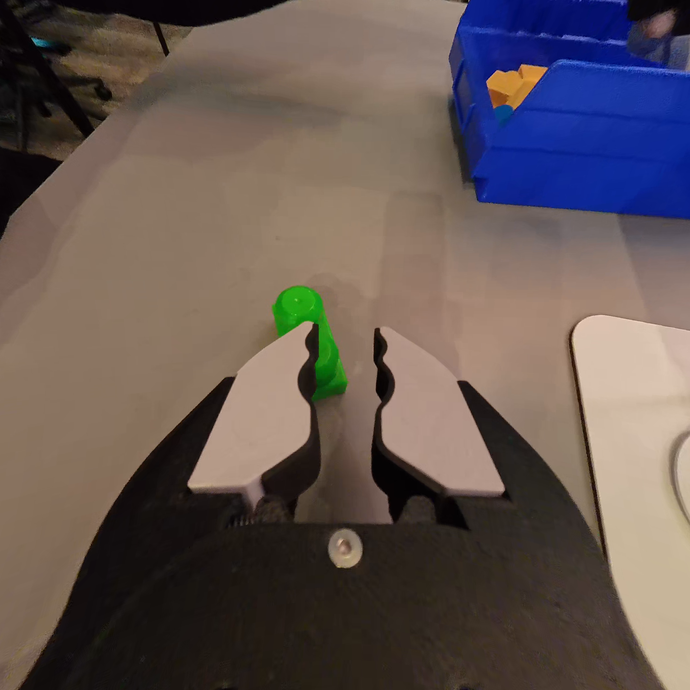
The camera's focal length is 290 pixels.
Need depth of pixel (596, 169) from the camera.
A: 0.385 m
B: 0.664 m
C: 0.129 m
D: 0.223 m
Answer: D
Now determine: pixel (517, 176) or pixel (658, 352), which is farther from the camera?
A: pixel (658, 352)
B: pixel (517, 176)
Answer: B
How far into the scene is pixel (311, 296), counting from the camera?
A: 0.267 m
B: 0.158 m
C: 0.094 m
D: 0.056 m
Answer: B
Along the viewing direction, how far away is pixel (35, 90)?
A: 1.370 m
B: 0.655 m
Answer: A
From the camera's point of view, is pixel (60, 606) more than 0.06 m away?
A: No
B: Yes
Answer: B
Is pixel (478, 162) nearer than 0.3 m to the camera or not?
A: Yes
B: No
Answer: A
